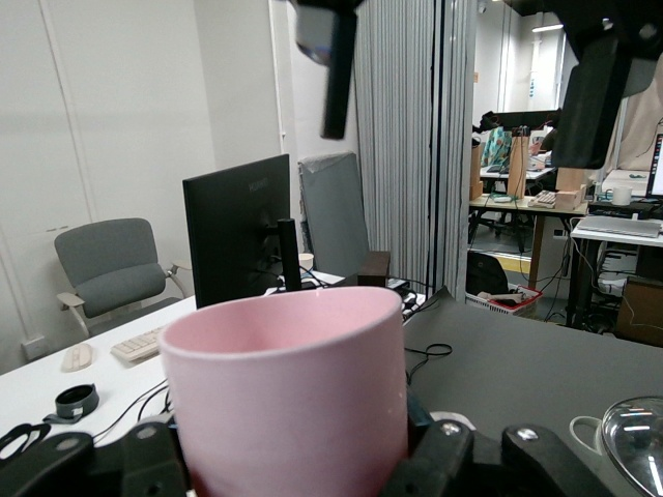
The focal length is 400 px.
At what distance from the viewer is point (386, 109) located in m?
2.411

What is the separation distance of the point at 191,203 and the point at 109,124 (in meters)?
1.795

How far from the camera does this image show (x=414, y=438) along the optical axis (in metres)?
0.123

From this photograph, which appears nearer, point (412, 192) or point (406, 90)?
point (406, 90)

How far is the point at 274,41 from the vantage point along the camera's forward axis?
2.098m

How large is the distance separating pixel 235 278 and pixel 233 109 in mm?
1856

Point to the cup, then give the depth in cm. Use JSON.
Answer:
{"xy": [290, 388], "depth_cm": 9.1}

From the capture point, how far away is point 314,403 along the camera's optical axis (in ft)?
0.307

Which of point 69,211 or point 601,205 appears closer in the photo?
point 69,211

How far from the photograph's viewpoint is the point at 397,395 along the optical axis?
11.1 centimetres

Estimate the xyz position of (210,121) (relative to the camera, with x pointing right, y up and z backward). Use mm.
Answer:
(-798, 843, -2571)

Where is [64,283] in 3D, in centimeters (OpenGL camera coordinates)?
(-136.5, -15.4, -201.0)

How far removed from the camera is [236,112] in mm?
2401

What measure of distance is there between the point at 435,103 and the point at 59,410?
44.11 inches

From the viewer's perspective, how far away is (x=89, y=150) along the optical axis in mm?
2036

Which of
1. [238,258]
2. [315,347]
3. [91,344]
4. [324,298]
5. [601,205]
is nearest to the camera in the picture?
[315,347]

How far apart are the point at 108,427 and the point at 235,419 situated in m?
0.856

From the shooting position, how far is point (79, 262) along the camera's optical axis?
191.2cm
